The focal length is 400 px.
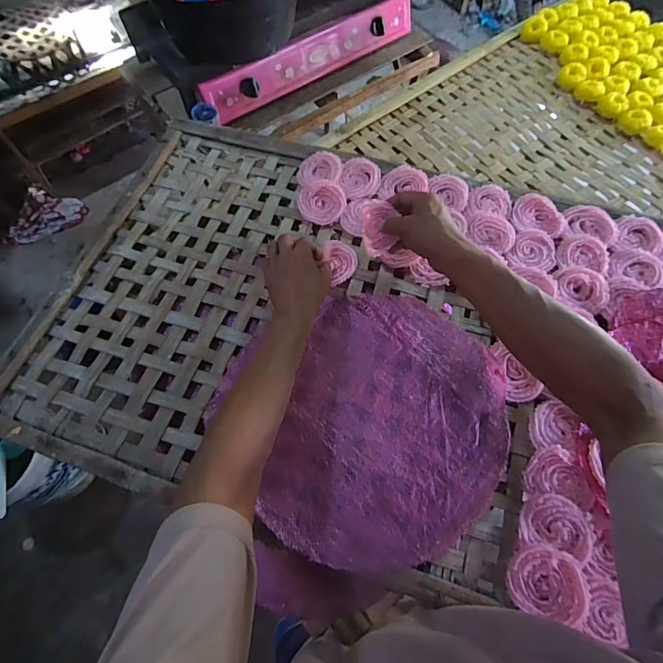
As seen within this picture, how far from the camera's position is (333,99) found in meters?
1.161

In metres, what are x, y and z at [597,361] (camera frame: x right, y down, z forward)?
(0.237, 0.027, 0.353)

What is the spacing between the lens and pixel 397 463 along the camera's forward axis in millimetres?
453

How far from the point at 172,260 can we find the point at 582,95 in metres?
0.797

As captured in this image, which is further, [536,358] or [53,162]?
[53,162]

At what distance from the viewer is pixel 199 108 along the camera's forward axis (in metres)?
0.950

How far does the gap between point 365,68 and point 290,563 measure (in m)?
1.272

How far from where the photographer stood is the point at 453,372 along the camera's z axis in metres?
0.504

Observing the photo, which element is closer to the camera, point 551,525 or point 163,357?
point 551,525

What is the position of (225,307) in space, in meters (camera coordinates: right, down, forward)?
(-0.150, -0.035, 0.562)

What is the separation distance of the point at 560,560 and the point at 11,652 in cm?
143.6

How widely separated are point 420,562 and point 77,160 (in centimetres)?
213.7

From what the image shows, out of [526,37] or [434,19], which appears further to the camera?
[434,19]

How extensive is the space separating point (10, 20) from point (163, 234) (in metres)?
1.421

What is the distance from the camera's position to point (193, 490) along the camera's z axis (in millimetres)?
322

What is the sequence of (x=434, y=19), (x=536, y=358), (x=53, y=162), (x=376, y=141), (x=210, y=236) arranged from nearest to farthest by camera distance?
(x=536, y=358), (x=210, y=236), (x=376, y=141), (x=53, y=162), (x=434, y=19)

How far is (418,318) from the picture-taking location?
540mm

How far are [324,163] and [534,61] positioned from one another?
19.72 inches

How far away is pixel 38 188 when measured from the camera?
171.7 cm

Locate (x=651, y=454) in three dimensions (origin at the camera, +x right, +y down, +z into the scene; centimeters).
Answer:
(23.6, 9.0, 29.1)

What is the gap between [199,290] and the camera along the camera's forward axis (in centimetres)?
57.2

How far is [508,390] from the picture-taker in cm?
48.8

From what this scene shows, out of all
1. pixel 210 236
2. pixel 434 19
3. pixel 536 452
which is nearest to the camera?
pixel 536 452
